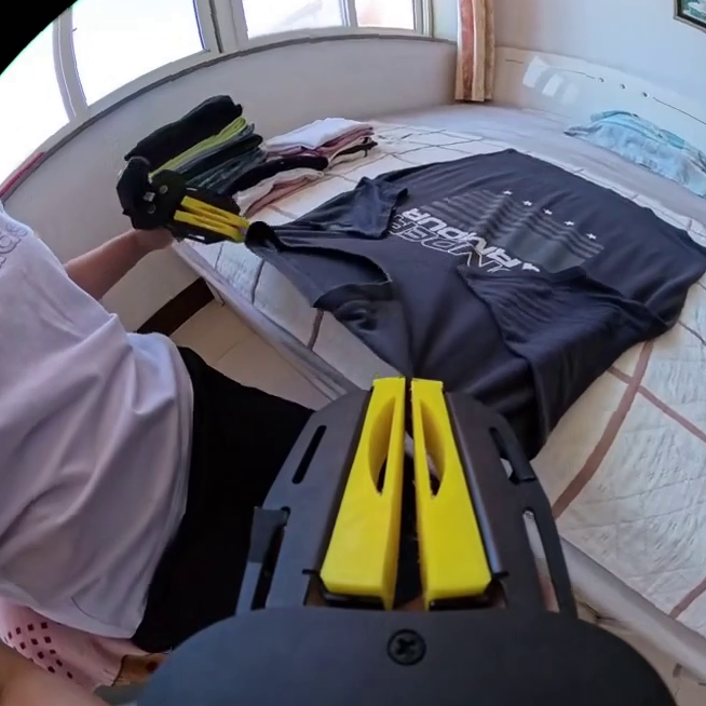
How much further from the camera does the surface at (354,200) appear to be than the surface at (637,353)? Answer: About 32.0 centimeters
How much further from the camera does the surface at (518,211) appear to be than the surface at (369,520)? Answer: About 40.0 centimeters
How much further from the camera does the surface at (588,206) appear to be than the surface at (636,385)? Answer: About 25.7 centimeters
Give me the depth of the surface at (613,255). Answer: About 35.8 centimeters
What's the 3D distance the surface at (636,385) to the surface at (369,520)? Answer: About 31.8 centimeters
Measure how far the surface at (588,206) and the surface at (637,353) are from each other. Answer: About 42.1 centimeters
